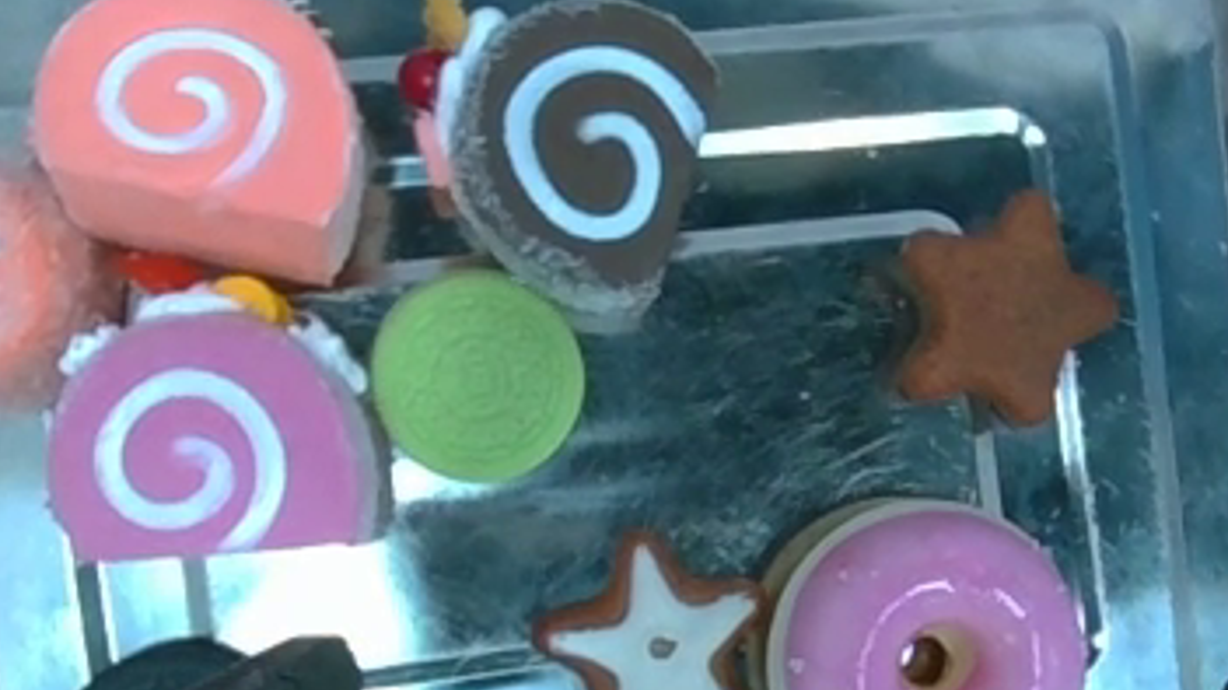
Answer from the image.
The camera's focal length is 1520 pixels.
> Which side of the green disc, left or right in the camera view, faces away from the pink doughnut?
left
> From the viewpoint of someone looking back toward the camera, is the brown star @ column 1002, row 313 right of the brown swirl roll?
no
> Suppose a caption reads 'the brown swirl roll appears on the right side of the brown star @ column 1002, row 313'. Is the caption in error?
yes
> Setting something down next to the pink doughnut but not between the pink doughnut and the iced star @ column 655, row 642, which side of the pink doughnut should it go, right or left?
right
